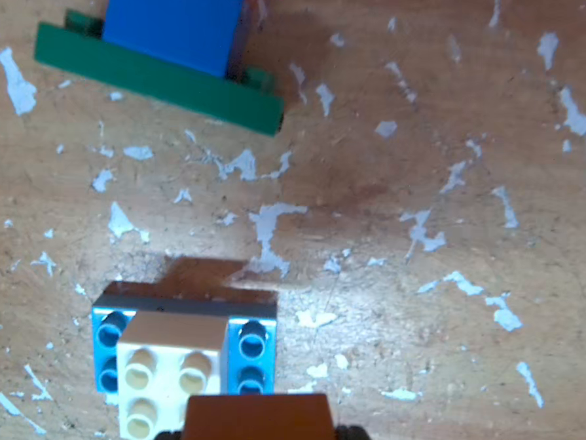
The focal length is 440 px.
depth to the light blue plate @ (105, 356) = 15 cm
foreground pick, the green plate @ (154, 80) vs point (445, 230) = The green plate @ (154, 80)
point (521, 27) depth = 14 cm
more distant: point (374, 271) or point (164, 94) = Point (374, 271)
point (291, 329) distance from lens = 16 cm
the green plate @ (154, 80) → the light blue plate @ (105, 356) length = 9 cm
distance from camera to point (226, 96) = 11 cm
camera depth of point (315, 256) = 15 cm
